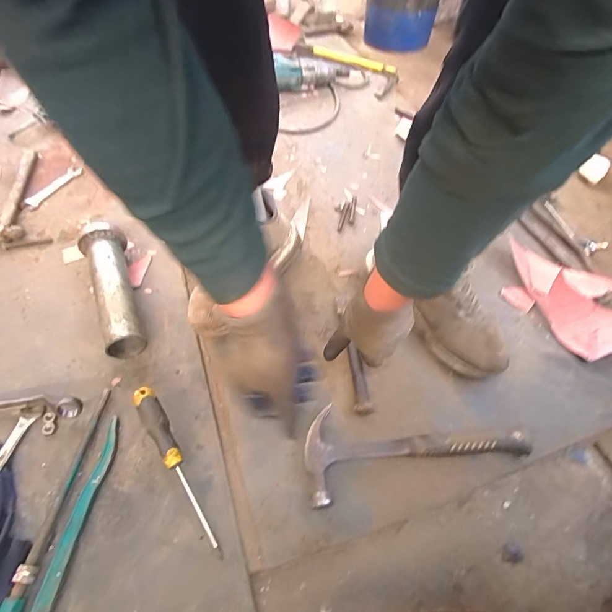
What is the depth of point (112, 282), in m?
0.61
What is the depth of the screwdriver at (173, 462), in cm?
49.2
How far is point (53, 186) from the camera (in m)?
0.84
